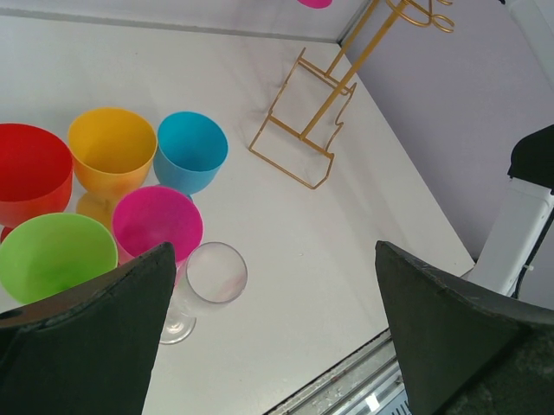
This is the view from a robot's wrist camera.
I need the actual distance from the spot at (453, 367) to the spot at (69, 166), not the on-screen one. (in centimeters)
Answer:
34.2
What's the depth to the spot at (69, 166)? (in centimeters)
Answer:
31.3
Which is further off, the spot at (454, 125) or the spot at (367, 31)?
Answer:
spot at (367, 31)
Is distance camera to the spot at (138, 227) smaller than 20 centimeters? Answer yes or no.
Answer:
No
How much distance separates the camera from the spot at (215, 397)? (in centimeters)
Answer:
42.5
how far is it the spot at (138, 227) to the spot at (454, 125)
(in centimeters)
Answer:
77.5
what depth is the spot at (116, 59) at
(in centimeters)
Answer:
58.8
